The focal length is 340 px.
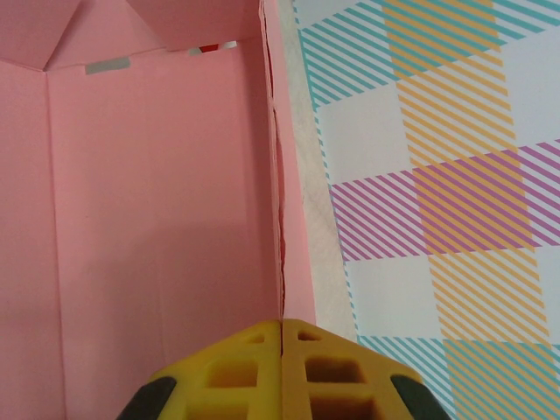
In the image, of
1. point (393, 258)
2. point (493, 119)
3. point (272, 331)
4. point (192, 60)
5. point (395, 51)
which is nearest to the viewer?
point (272, 331)

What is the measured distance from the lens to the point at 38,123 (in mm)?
128

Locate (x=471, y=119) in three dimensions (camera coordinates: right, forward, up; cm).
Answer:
(17.3, 30.2, 8.1)

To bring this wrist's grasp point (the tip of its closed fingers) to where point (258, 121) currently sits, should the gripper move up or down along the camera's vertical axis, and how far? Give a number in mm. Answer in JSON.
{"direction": "up", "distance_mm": 66}

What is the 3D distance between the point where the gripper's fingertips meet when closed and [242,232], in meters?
0.040

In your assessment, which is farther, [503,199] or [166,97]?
[503,199]

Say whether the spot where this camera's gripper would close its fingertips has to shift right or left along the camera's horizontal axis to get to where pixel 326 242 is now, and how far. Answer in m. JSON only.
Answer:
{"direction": "right", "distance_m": 0.048}

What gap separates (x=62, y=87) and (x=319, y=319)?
255 millimetres

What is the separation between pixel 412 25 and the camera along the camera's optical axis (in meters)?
0.316

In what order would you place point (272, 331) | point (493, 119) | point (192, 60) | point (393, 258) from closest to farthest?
point (272, 331), point (192, 60), point (493, 119), point (393, 258)

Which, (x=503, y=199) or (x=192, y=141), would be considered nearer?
(x=192, y=141)

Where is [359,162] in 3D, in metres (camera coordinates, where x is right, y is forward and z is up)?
(0.088, 0.363, 0.052)

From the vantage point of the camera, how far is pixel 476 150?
303mm

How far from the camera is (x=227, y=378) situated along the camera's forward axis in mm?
72

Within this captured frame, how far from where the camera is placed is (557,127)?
27.0 centimetres

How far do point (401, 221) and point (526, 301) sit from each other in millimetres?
126

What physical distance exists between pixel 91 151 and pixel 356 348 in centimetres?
11.5

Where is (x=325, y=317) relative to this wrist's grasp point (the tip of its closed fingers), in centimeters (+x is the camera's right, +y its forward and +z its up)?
(4.4, 22.0, -6.2)

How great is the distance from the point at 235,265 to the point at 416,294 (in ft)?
0.952

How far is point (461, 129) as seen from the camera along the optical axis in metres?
0.307

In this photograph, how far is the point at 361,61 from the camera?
0.345m

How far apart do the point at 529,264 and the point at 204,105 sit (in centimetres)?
31.1

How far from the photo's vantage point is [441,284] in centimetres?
33.7

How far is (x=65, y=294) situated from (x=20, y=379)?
30 mm

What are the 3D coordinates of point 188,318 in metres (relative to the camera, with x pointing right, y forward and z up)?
(-0.031, 0.123, -0.038)

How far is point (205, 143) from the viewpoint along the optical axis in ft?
0.394
